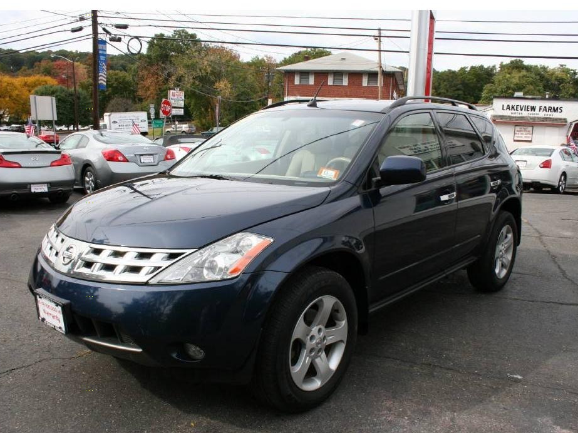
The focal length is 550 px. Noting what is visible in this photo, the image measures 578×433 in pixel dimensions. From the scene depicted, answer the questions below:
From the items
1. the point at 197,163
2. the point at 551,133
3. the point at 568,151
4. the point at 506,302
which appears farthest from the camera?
the point at 551,133

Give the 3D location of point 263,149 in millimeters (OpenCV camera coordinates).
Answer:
(-178, -474, 3889)

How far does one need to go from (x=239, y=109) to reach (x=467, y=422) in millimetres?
72616

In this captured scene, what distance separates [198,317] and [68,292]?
2.29ft

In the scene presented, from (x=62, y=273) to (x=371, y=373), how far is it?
1.92 metres

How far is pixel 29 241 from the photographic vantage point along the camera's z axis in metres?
7.13

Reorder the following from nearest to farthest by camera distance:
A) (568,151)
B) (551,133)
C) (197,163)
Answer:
(197,163) → (568,151) → (551,133)

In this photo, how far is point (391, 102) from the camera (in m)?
4.05

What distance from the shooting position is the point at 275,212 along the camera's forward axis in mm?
2814

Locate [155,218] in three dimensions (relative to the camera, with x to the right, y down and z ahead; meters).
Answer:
(-0.67, 0.01, 2.74)

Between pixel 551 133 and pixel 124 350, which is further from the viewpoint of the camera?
pixel 551 133

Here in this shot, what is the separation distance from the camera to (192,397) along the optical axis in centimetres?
304

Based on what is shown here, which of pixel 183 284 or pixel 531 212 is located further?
pixel 531 212

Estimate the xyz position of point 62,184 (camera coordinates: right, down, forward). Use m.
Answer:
(-4.08, -0.57, 9.81)

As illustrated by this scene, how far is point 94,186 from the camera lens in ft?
37.4

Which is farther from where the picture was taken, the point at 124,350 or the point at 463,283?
the point at 463,283

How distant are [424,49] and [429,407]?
8.59 metres

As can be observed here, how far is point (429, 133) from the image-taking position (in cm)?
420

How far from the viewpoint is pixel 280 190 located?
3138mm

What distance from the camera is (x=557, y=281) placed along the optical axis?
19.0ft

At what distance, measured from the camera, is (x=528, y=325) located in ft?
14.5

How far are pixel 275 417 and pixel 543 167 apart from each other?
15108 mm

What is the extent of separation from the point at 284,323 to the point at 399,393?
0.99 meters
